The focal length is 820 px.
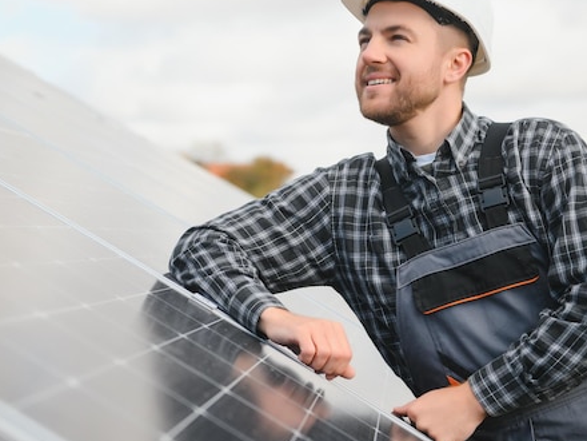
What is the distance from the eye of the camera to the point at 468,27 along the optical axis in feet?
10.1

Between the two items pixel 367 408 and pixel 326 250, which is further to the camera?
pixel 326 250

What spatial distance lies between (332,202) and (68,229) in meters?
1.02

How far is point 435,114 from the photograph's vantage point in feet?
9.85

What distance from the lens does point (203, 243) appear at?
9.44 feet

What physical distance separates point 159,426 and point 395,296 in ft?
5.28

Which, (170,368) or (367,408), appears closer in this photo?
(170,368)

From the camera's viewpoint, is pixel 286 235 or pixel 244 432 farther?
pixel 286 235

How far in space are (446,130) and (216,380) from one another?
1.50 metres

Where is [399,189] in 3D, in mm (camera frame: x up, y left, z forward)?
(112, -377, 2951)

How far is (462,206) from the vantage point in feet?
9.23

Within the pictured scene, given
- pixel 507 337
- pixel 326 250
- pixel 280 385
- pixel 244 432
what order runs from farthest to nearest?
pixel 326 250, pixel 507 337, pixel 280 385, pixel 244 432

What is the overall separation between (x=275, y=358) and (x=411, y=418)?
0.46 m

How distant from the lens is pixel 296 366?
249cm

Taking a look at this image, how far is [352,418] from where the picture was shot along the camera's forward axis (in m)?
2.21

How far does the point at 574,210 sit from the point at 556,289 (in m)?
0.26

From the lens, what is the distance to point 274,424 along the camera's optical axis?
6.04 ft

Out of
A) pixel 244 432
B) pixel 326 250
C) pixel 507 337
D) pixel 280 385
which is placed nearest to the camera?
pixel 244 432

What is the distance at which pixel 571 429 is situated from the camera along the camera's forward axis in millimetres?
2590

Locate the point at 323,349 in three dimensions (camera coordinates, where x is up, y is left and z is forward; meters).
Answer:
(-0.38, -0.09, 2.47)

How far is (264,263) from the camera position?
3026 millimetres

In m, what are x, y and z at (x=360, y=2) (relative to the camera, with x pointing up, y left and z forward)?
(0.85, -0.26, 3.22)

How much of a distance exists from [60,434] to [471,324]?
1.70 m
